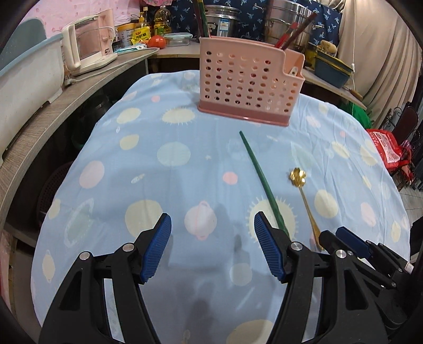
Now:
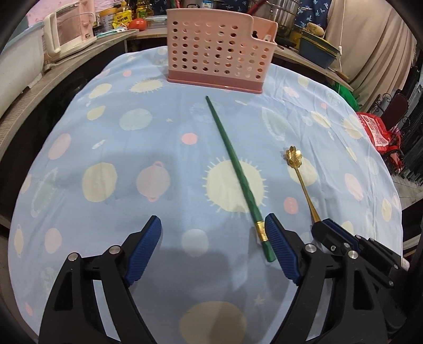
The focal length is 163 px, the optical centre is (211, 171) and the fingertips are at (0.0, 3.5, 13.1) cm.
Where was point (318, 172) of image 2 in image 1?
[338, 205]
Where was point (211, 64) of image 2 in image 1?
[244, 97]
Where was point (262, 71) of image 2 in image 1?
[290, 105]
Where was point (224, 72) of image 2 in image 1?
[255, 106]
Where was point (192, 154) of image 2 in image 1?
[234, 194]
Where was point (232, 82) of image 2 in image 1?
[262, 116]
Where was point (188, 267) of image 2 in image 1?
[235, 294]
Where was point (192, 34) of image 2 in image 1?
[225, 66]
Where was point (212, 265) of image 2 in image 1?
[254, 291]
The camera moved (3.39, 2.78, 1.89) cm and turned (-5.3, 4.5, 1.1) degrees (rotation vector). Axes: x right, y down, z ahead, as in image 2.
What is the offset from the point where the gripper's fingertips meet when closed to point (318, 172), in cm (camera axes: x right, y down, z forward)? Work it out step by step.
Match in image 1: (338, 205)
Lens distortion: too large to triangulate
Depth ≈ 18.5 cm
Right of the camera ≈ 14.2 cm
Down from the camera ≈ 0.2 cm
From the fingertips = (right, down, depth) − fingertips = (14.2, 0.2, 18.5) − (0.0, 3.5, 13.1) = (14.2, -3.3, 5.4) cm
If I closed now, would that point be between the fingertips? no
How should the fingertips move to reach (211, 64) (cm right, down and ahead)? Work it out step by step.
Match in image 1: (244, 97)
Lens distortion: too large to triangulate
Depth ≈ 23.5 cm
Right of the camera ≈ 0.0 cm
Down from the camera ≈ -18.3 cm
From the fingertips = (right, down, depth) − fingertips = (0.0, -18.3, 23.5) − (0.0, 3.5, 13.1) = (0.0, -21.8, 10.4) cm
If I closed now, would that point be between the fingertips? no
